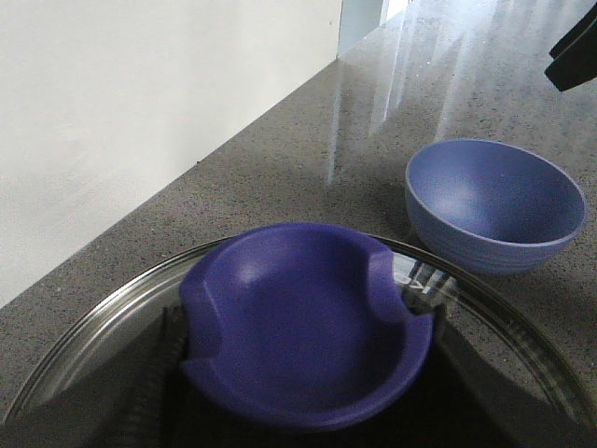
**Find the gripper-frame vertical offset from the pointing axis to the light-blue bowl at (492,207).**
3.6 in down

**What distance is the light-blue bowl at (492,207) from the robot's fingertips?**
15.6 in

